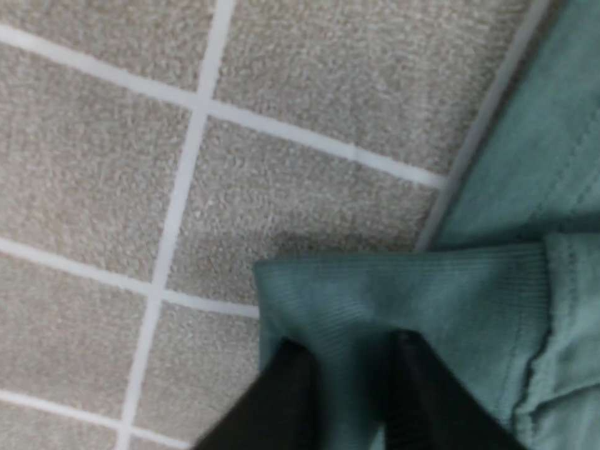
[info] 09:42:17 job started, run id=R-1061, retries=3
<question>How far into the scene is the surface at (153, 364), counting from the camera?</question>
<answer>13.1 centimetres</answer>
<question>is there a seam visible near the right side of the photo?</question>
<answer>yes, there's a bumpy seam near the right side.</answer>
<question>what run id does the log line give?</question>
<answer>the run id is R-1061.</answer>
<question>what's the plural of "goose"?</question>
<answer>geese</answer>
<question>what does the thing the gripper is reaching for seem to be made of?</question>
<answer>soft knit fabric</answer>
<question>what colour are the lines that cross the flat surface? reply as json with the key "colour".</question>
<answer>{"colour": "white"}</answer>
